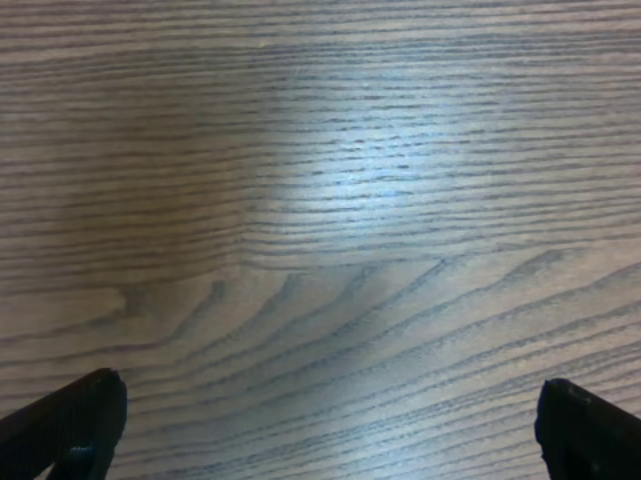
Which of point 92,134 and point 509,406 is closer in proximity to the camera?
point 92,134

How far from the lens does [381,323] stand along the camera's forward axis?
7.29 inches

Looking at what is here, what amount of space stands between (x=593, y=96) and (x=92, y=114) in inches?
8.01

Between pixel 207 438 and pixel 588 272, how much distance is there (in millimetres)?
182

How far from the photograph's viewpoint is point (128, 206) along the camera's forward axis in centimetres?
17.1

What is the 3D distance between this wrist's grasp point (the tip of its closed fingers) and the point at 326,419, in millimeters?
104

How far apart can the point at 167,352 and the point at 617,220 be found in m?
0.203

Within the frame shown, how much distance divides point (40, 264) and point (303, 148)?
0.113 m

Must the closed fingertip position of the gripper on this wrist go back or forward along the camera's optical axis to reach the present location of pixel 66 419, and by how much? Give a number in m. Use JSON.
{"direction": "back", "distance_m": 0.019}

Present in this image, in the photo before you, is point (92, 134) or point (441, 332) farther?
point (441, 332)

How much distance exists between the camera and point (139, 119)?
6.60 inches

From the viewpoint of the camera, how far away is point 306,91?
0.561 ft

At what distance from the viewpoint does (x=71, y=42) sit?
0.163 m

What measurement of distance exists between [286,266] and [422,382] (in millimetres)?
80

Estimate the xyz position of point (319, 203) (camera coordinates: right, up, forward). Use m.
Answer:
(0.000, 0.015, 0.177)

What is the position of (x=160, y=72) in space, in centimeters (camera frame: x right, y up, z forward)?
(-6.1, 6.4, 16.6)

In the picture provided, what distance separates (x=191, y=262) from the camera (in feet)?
0.577

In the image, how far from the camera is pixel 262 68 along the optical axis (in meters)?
0.169

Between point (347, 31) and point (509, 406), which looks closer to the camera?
point (347, 31)

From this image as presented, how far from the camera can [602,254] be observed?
18.9 centimetres

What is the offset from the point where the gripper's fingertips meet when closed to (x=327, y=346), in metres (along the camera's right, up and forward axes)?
(0.001, -0.011, 0.089)

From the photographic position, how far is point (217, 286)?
17.8 centimetres

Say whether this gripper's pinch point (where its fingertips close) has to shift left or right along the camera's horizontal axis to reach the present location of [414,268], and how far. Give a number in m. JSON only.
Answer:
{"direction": "right", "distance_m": 0.038}

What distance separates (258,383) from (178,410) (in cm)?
3.5

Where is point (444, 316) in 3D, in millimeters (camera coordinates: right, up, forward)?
(54, -33, 187)
